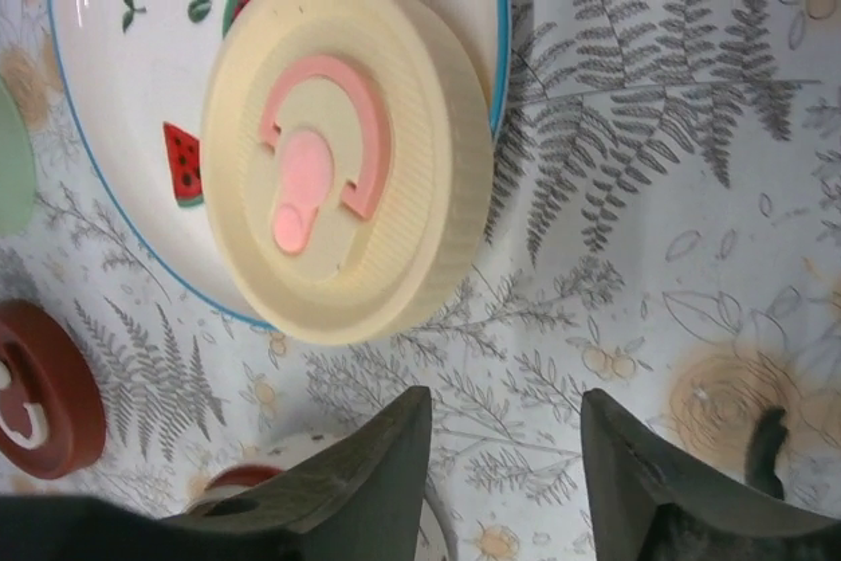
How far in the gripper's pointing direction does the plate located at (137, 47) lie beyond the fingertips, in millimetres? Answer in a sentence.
The gripper's remaining advance to be level with the plate located at (137, 47) is 159 mm.
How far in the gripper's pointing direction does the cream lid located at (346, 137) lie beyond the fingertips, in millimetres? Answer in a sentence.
The gripper's remaining advance to be level with the cream lid located at (346, 137) is 73 mm.
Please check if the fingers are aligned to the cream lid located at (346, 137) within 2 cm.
nope
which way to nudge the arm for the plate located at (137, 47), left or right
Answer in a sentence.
To line up with the plate located at (137, 47), the gripper must shift left.
